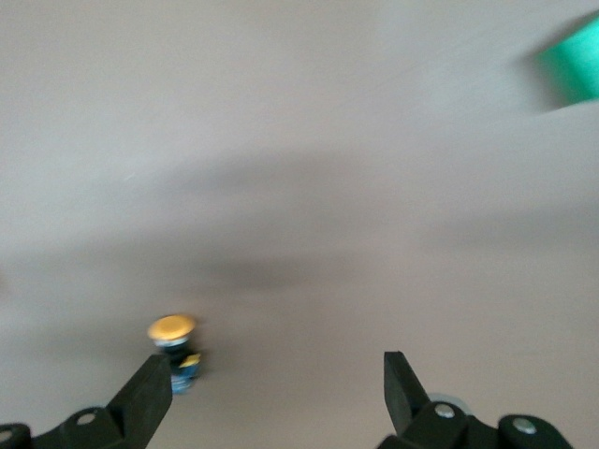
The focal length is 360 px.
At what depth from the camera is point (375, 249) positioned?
34.4 cm

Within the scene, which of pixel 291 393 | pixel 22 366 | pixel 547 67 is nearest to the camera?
pixel 547 67

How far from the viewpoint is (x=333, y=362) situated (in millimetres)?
382

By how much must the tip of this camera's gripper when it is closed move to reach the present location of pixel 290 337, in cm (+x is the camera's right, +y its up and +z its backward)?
(-0.1, -5.8, -22.0)

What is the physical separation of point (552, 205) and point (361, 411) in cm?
27.8

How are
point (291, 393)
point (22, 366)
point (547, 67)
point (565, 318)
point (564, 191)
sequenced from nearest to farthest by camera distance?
point (547, 67)
point (564, 191)
point (565, 318)
point (291, 393)
point (22, 366)

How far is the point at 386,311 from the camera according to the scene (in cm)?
35.7

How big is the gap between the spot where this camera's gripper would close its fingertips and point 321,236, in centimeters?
19.5

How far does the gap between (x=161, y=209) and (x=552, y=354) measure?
0.407 meters

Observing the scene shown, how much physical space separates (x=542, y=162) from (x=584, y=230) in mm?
71

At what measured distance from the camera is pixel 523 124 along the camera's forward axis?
29.4 centimetres

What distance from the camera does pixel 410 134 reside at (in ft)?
1.026

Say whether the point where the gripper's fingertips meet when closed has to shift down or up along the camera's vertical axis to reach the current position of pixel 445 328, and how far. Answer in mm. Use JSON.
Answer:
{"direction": "down", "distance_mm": 40}

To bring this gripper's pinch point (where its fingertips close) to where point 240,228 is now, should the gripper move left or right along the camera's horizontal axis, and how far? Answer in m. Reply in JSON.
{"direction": "left", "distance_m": 0.051}

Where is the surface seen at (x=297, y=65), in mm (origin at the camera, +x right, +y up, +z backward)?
(-4, 141, -315)

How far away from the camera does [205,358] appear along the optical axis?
0.409 m

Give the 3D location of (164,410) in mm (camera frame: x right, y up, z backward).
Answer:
(-54, -72, -140)

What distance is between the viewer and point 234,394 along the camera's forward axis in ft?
1.363

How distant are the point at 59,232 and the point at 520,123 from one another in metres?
0.469

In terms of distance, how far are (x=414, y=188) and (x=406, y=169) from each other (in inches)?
0.72

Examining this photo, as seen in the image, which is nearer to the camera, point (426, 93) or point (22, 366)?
point (426, 93)

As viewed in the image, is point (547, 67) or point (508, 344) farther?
point (508, 344)

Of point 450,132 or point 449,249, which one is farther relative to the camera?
point 449,249

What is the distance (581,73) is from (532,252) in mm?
150

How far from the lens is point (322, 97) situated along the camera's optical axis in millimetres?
318

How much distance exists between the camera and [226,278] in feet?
1.244

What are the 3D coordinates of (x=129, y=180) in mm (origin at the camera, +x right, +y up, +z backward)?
(-176, 47, -369)
